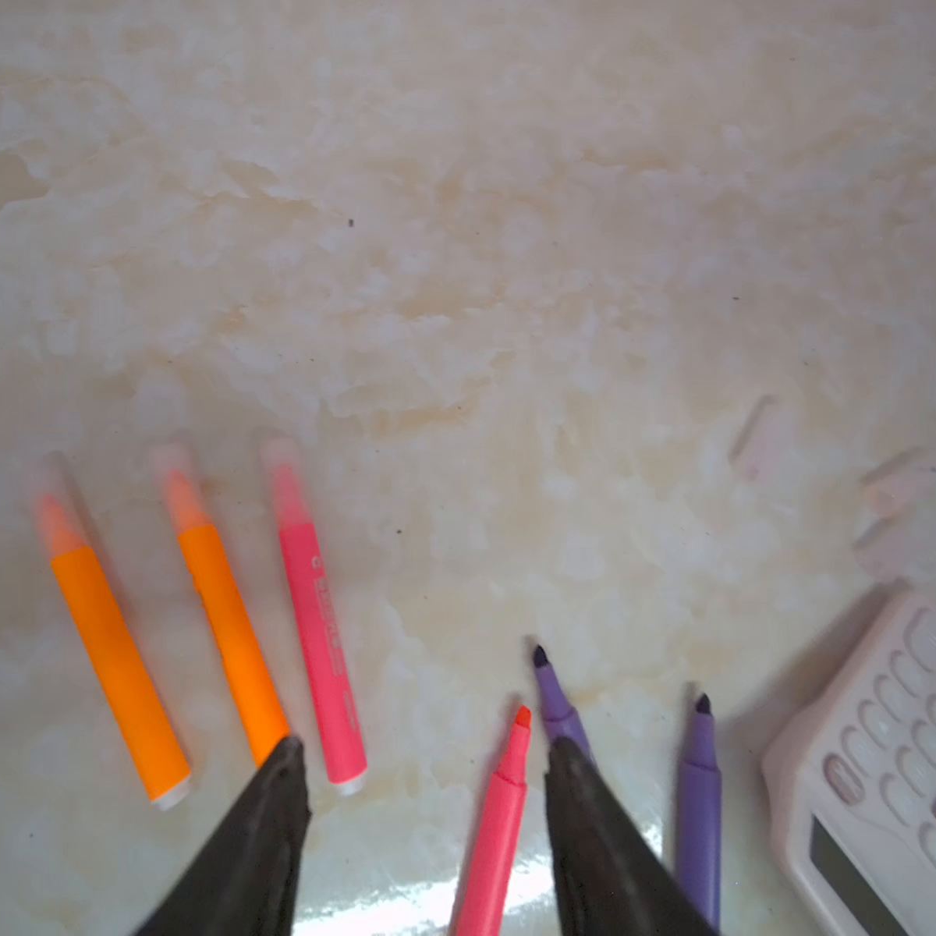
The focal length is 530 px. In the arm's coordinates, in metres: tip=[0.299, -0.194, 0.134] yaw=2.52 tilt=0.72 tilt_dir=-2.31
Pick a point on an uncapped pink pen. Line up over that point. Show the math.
Uncapped pink pen: at (495, 817)
Spot straight below the gripper: (384, 677)
Error right in the image ≈ 0.043 m
Error up in the image ≈ -0.048 m
Image right, in the arm's axes = (cos(yaw), sin(yaw)) = (cos(2.52), sin(2.52)) = (-0.813, 0.582)
Image up, in the arm's axes = (-sin(yaw), cos(yaw)) = (-0.582, -0.813)
Move = error right × image right + error up × image up = 0.043 × (-0.813, 0.582) + (-0.048) × (-0.582, -0.813) = (-0.007, 0.064) m
Target = tip + move = (0.299, -0.194) + (-0.007, 0.064) = (0.292, -0.130) m
Distance to move = √((-0.007)² + 0.064²) = 0.064 m
Lined up before moving (within 0.02 m)? 0.064 ≥ 0.02, so no
